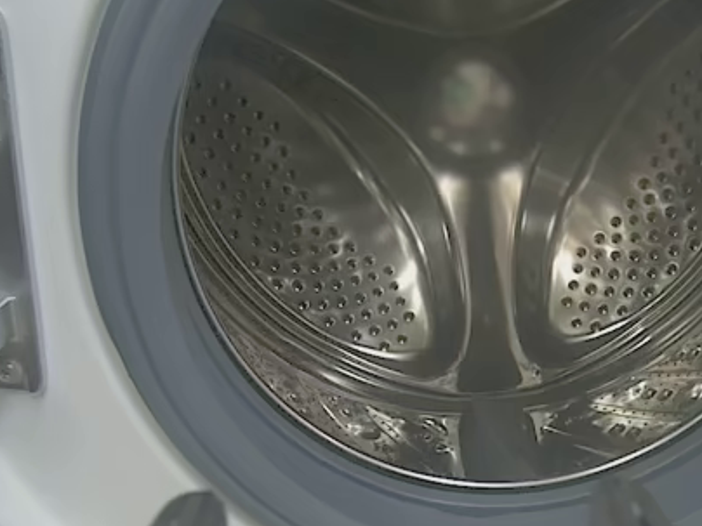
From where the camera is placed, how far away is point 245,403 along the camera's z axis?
376mm

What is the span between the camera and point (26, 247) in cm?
33.5

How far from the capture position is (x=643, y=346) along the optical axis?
68.3cm

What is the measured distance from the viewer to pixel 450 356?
0.721 meters

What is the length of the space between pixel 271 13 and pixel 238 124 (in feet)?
0.268

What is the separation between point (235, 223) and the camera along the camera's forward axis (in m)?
0.692

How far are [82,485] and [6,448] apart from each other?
0.111 feet

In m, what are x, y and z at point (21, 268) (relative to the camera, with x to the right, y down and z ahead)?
(-0.121, 0.003, 0.336)

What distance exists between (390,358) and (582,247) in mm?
181

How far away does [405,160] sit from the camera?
0.672m

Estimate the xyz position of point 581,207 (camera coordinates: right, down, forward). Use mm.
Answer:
(178, -43, 666)

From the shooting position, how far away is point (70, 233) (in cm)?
33.5

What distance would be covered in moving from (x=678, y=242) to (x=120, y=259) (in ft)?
1.545

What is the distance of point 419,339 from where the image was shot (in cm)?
71.5

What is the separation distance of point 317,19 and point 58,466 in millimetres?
393

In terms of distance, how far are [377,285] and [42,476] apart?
0.374 metres

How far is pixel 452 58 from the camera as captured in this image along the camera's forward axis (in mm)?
645

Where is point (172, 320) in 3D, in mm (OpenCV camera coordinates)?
(-68, 23, 342)
